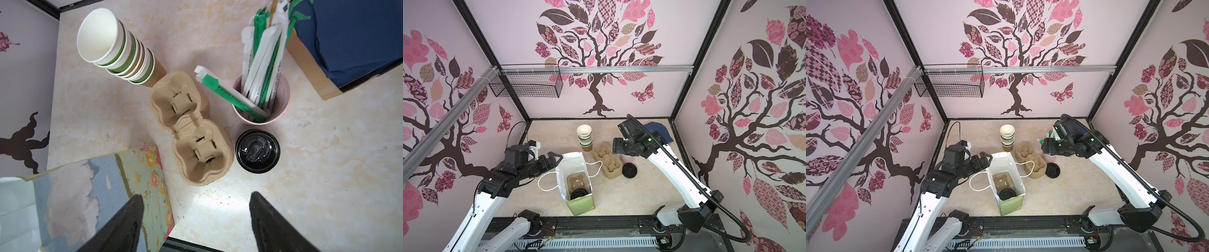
Would the straw cup at 281,98 remain out ahead of the end effector after it moves 10cm forward?
Options: No | Yes
Yes
Sideways move to line up with the straw cup at 281,98, please.
Options: left 16.5cm | right 16.5cm
right 16.5cm
